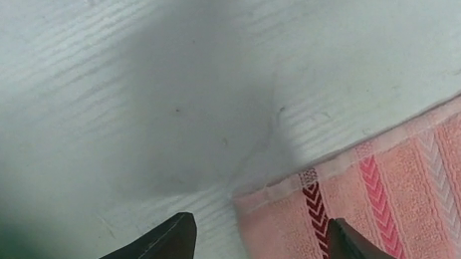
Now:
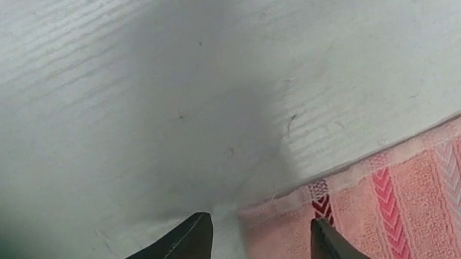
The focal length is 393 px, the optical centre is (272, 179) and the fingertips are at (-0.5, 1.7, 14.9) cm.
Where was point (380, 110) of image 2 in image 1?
[364, 100]
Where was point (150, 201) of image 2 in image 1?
[150, 191]
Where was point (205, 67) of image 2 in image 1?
[198, 63]
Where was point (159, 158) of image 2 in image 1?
[158, 150]
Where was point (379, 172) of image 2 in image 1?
[366, 160]
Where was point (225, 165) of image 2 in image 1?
[220, 156]
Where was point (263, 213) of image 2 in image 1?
[256, 201]
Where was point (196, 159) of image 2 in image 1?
[192, 150]
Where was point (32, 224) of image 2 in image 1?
[40, 214]
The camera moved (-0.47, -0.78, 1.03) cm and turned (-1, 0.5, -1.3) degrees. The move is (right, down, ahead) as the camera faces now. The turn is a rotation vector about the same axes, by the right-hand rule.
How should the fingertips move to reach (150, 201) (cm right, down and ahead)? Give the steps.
Match in image 1: (150, 191)
Lens distortion: small
With the camera's turn undone = (150, 191) rotated by (1, -0.5, 1.3) degrees = (146, 181)
Shift in y = 181 − 201 = -20 px
Pixels from centre = 181 − 179 = 2 px
Depth = (focal length × move down − pixels from centre × move ahead) / shift = (393 × (-0.78) − 2 × 1.03) / (-20) = (-306.54 − 2.06) / (-20) = -308.6 / (-20) = 15.4 cm
Right of the camera = (x − centre x) × depth / focal length = (150 − 272) × 15.4 / 393 = -4.8 cm
Down from the camera = (y − centre y) × depth / focal length = (201 − 179) × 15.4 / 393 = 0.9 cm
Offset = (right, down, depth) − fingertips = (-4.8, 0.9, 15.4) − (-0.5, 1.7, 14.9) = (-4.3, -0.8, 0.5) cm
Is that point where the fingertips would close? maybe
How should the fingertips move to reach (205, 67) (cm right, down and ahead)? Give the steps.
Match in image 1: (198, 63)
Lens distortion: small
With the camera's turn undone = (198, 63) rotated by (1, -0.5, 1.3) degrees = (197, 54)
Shift in y = 54 − 67 = -13 px
Pixels from centre = 54 − 179 = -125 px
Depth = (focal length × move down − pixels from centre × move ahead) / shift = (393 × (-0.78) − (-125) × 1.03) / (-13) = (-306.54 − (-128.75)) / (-13) = -177.79 / (-13) = 13.7 cm
Right of the camera = (x − centre x) × depth / focal length = (205 − 272) × 13.7 / 393 = -2.3 cm
Down from the camera = (y − centre y) × depth / focal length = (67 − 179) × 13.7 / 393 = -3.9 cm
Offset = (right, down, depth) − fingertips = (-2.3, -3.9, 13.7) − (-0.5, 1.7, 14.9) = (-1.8, -5.6, -1.2) cm
Is that point where the fingertips would close? no
